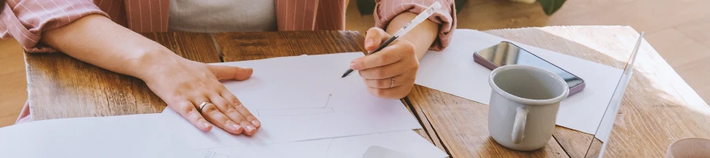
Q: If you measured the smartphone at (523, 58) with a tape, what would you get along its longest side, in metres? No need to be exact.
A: 0.14 m
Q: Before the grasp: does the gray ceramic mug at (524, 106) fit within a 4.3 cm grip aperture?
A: No
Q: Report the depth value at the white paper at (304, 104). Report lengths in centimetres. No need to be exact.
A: 107 cm
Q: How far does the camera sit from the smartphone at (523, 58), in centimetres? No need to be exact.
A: 120 cm
